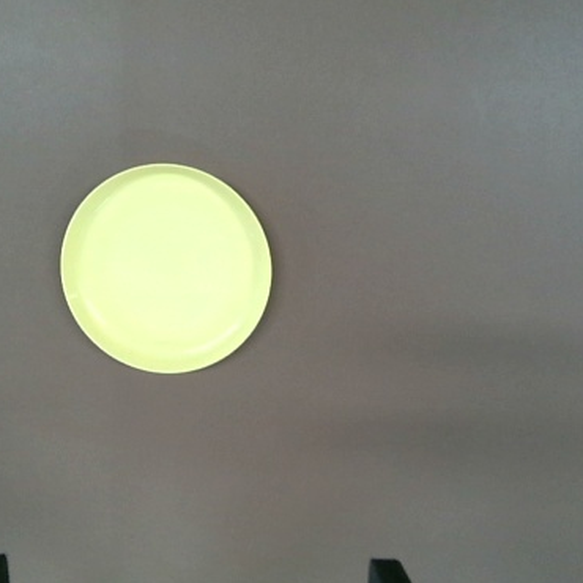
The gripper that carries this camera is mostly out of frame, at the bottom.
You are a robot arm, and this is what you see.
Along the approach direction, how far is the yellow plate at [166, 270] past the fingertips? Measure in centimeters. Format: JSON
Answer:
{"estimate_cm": 39.9}
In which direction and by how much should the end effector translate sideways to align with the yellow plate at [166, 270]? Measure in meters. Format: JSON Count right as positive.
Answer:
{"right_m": -0.048}
